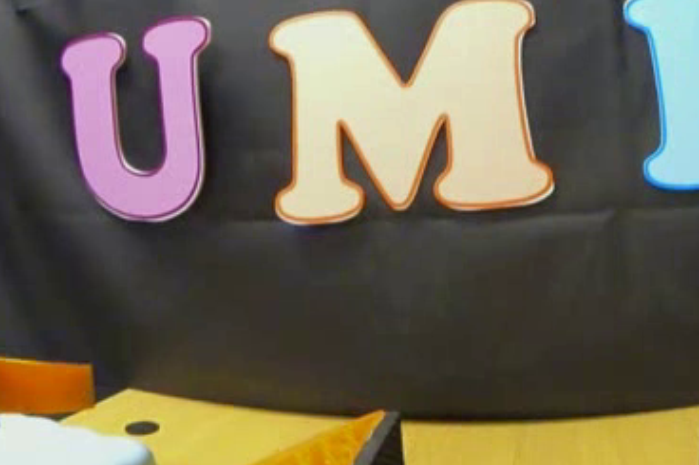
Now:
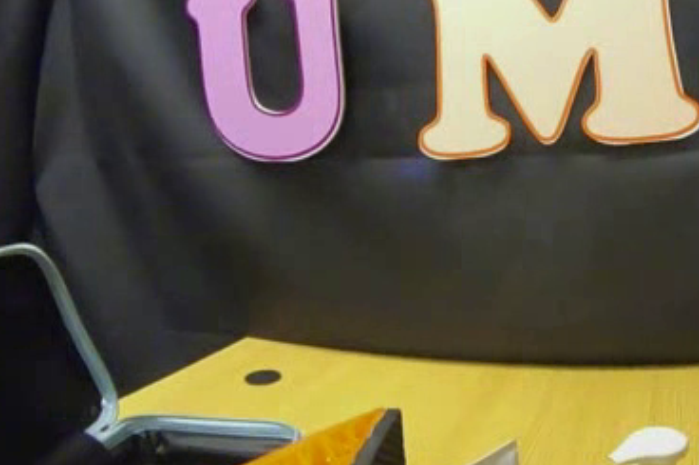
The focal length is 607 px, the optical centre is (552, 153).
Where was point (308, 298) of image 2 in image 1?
[179, 355]
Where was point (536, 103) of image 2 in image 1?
[389, 169]
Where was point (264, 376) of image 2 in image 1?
[144, 427]
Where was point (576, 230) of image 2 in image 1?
[429, 293]
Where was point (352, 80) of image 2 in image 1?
[212, 143]
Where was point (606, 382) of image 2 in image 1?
[472, 435]
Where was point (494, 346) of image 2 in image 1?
[359, 405]
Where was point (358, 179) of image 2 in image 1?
[221, 240]
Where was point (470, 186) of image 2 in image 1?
[326, 250]
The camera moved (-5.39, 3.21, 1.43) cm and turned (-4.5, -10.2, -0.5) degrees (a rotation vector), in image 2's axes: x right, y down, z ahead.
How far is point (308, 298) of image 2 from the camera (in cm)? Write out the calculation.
Same point in image 1: (179, 355)
Lens distortion: too large to triangulate
Depth by eye ≈ 86.9 cm
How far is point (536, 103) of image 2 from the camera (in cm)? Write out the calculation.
Same point in image 1: (389, 169)
Lens distortion: too large to triangulate
Depth by eye ≈ 78.6 cm
